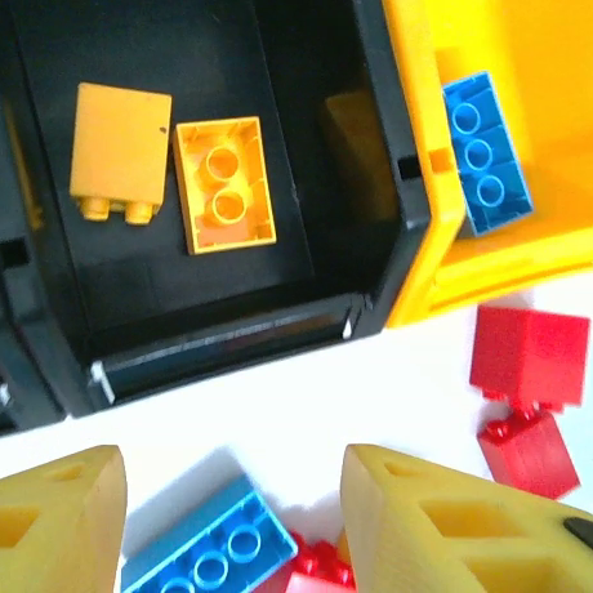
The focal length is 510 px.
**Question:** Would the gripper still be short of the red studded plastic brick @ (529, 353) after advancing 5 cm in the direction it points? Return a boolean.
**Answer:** True

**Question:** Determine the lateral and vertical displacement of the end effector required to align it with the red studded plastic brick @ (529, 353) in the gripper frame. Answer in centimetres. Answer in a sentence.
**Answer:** Aligning the claw with the red studded plastic brick @ (529, 353) in the tool frame takes 12.4 cm right and 4.6 cm down.

